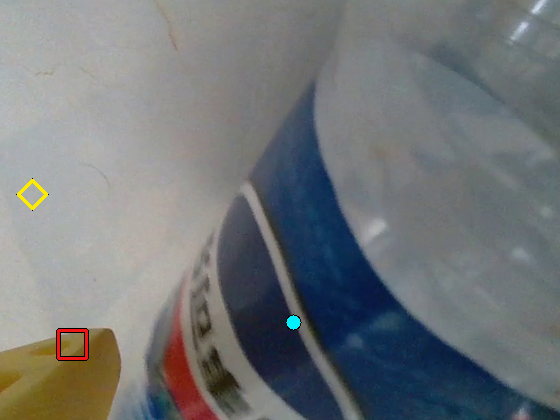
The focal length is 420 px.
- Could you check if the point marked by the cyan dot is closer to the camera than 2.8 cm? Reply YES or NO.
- NO
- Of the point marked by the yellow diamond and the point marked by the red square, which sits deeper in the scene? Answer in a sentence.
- The point marked by the yellow diamond sits farther back.
